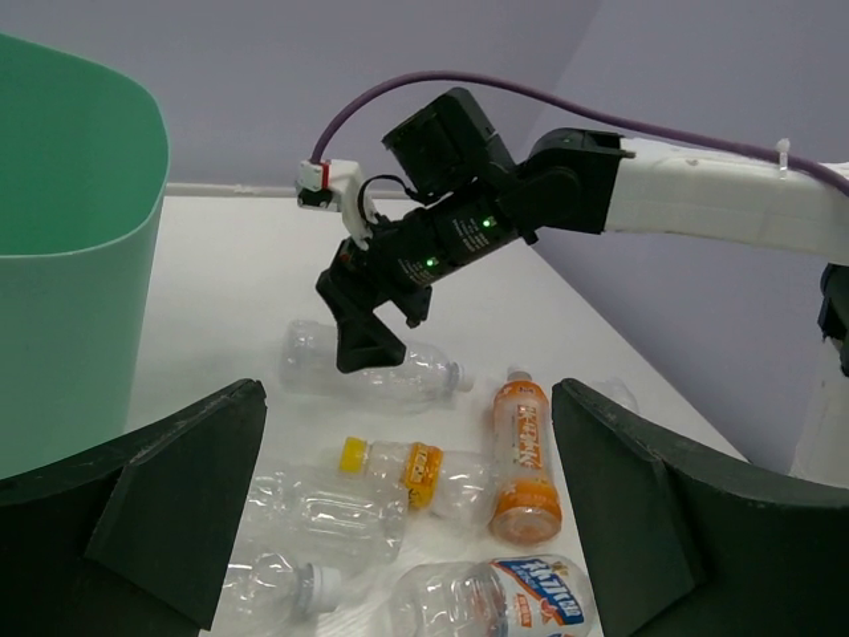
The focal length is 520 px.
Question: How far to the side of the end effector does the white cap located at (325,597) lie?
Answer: 6.7 centimeters to the left

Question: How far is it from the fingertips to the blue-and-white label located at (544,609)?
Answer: 33.2 centimeters

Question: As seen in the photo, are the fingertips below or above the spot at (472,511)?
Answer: above

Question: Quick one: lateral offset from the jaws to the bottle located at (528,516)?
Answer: 9.9 centimeters to the right

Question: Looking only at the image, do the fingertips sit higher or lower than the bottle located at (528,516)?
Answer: higher

